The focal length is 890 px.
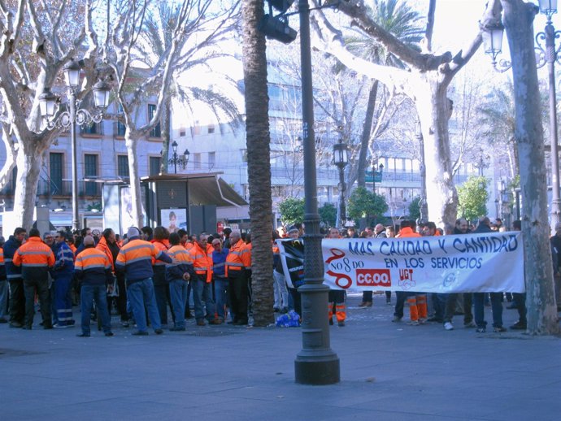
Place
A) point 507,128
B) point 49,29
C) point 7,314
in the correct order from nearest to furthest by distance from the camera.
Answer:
point 7,314 → point 49,29 → point 507,128

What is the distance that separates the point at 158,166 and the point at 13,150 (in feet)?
108

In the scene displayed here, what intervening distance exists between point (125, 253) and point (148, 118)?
138 feet

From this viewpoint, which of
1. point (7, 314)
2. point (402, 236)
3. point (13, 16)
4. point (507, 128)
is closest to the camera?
point (402, 236)

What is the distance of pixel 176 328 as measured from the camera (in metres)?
16.3

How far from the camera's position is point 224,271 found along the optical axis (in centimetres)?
1703

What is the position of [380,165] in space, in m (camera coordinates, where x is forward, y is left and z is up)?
(52.59, -5.95, 2.67)

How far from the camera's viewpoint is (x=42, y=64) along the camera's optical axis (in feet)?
80.3

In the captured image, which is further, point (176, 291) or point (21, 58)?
point (21, 58)

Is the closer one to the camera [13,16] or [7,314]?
[7,314]

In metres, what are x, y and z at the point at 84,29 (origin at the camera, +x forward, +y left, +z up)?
(25.19, 5.55, 5.13)

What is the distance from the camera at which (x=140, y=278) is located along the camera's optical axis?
600 inches

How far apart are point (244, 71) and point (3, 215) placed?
14.0 metres

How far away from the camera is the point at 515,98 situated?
515 inches

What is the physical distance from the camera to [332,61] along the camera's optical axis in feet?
146

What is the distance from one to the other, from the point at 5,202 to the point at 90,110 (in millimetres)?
21644

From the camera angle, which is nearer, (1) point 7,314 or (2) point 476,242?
(2) point 476,242

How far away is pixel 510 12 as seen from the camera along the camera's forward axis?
1293 centimetres

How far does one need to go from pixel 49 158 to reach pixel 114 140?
525 cm

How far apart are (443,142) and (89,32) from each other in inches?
407

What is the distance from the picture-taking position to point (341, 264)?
16453mm

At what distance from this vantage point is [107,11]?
25.0 meters

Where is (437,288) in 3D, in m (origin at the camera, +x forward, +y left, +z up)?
(14.93, -2.65, -1.32)
